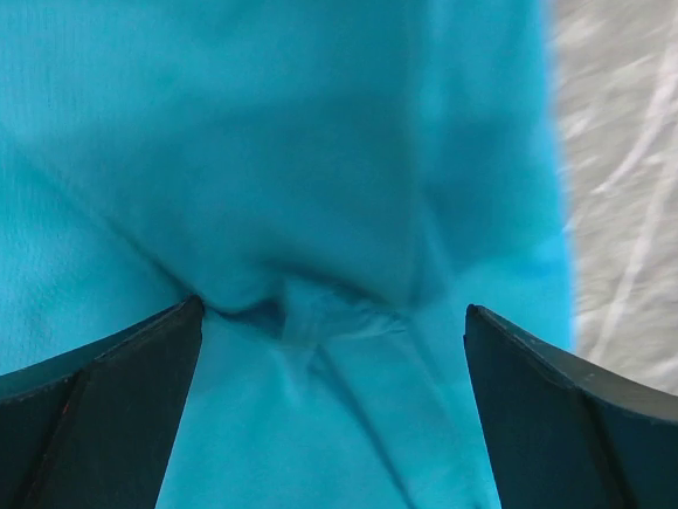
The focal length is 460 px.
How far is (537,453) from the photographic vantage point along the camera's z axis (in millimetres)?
90

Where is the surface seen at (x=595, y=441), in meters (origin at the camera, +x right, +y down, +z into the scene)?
(0.040, 0.029, 0.069)

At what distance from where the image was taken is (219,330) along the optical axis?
0.174m

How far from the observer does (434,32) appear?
151mm

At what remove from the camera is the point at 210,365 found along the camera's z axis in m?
0.179

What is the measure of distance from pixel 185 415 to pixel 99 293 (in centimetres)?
6.2

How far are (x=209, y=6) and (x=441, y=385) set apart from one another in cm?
18.0

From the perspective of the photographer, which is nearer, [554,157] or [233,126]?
[233,126]

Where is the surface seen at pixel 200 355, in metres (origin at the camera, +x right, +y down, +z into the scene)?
(-0.053, 0.038, 0.175)

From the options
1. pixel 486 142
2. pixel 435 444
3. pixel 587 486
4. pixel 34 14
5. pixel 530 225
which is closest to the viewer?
pixel 587 486

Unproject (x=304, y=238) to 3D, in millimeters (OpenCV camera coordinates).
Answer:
(-12, -6, 166)

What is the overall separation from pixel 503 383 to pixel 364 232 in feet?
0.266

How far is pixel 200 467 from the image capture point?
0.194m

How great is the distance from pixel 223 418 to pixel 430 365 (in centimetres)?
9.4

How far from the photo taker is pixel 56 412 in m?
0.078

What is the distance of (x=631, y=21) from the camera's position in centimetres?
16.9

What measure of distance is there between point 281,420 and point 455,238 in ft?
0.355

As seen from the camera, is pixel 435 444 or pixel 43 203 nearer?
pixel 43 203

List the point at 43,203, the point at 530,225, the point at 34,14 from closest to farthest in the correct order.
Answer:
the point at 34,14 → the point at 43,203 → the point at 530,225

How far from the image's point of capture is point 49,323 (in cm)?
15.0

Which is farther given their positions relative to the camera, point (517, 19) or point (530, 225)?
point (530, 225)

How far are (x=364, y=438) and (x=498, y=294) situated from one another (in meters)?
0.091

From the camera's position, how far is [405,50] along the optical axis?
0.495 ft
